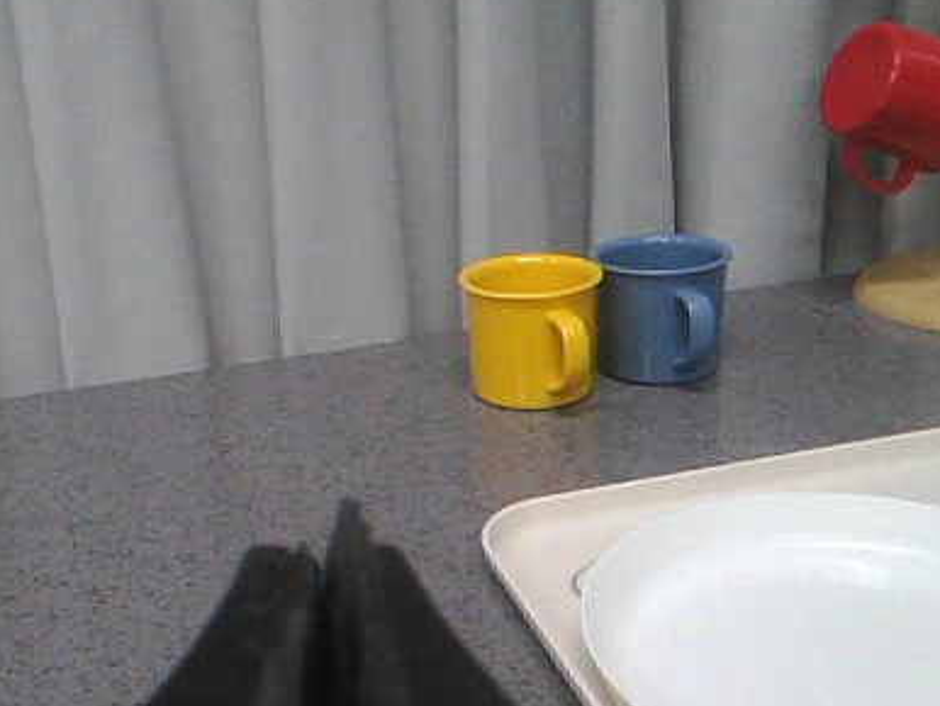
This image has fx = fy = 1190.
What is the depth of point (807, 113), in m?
0.788
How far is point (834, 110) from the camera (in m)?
0.721
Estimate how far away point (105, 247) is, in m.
0.720
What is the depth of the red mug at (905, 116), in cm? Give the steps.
Actual size ≈ 9.7 cm
Edge pixels: (887, 191), (926, 35)
Size in pixels = √((926 - 887)² + (191 - 35)²) = 161 px
Distance = focal length × actual size / size in pixels = 1190 × 9.7 / 161 = 71.7 cm
